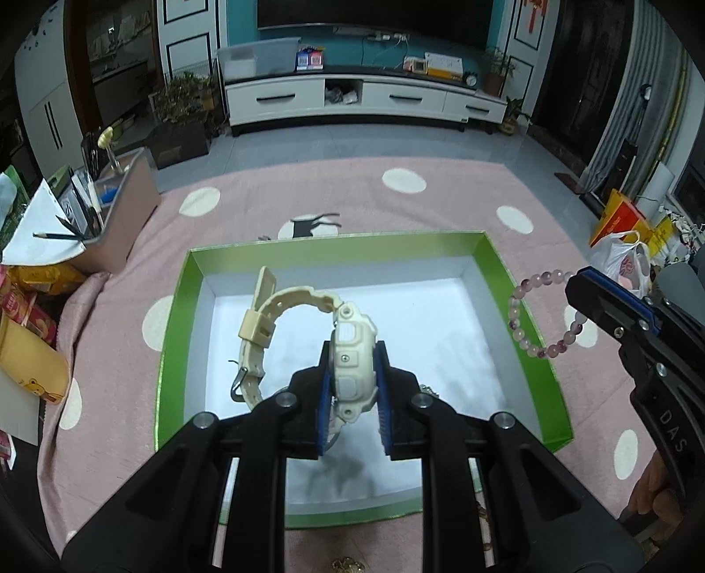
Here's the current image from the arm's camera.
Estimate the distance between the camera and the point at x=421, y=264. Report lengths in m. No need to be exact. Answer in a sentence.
I'd say 0.26 m.
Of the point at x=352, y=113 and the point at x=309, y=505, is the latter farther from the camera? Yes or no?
No.
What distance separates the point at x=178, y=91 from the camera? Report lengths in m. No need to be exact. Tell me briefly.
Maybe 1.11 m.
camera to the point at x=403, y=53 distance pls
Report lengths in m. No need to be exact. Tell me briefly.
Maybe 1.42 m.
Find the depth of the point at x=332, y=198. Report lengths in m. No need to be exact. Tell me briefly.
About 0.37 m from the camera.
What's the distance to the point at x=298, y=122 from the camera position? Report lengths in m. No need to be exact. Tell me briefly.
Depth: 1.52 m.
